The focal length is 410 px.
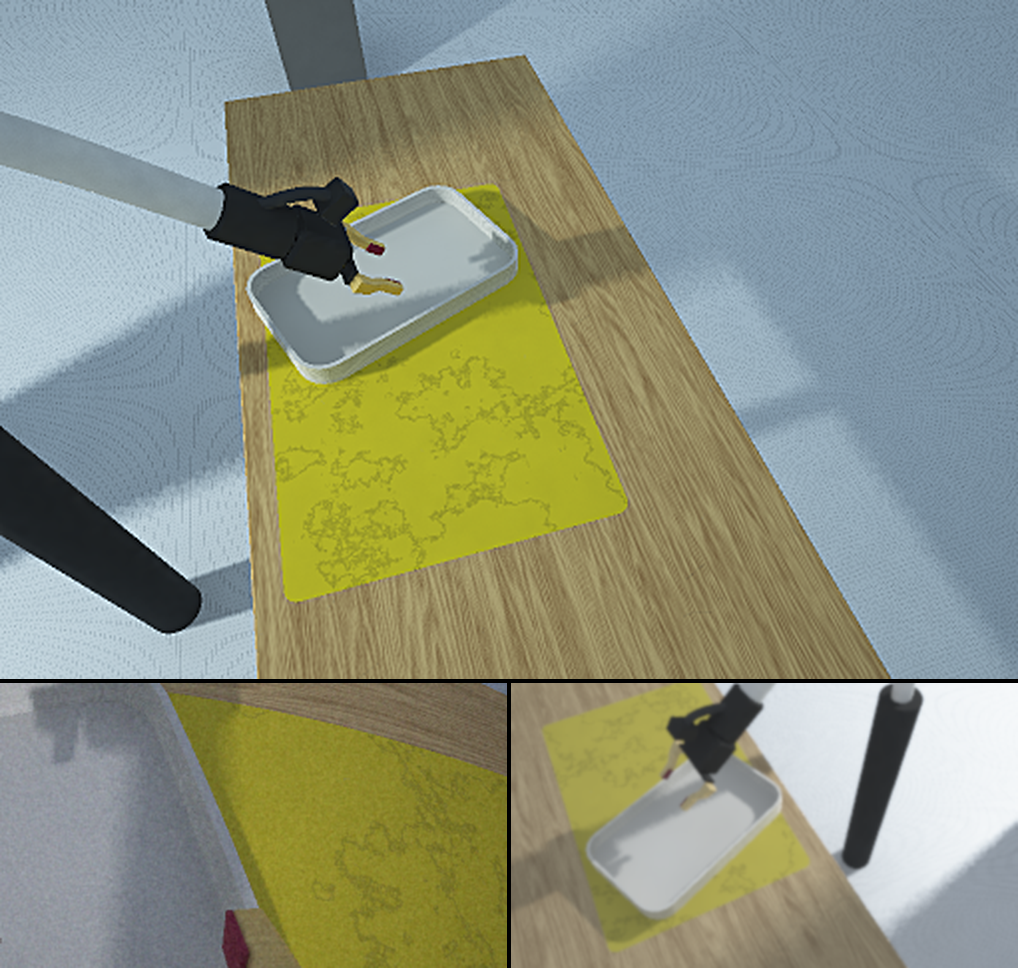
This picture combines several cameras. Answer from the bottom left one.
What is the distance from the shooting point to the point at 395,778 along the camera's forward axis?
10.39 inches

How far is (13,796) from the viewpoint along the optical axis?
174mm

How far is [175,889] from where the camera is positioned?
0.17 meters

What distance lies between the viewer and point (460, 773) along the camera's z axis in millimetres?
294

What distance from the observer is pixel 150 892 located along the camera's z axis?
0.557 feet

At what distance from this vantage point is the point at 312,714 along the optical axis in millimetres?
276

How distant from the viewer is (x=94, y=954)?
0.15m

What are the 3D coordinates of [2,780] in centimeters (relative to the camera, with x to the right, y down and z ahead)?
(-12.6, -2.4, 17.6)

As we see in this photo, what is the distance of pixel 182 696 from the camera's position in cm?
25.0

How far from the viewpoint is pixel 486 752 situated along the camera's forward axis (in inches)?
12.94
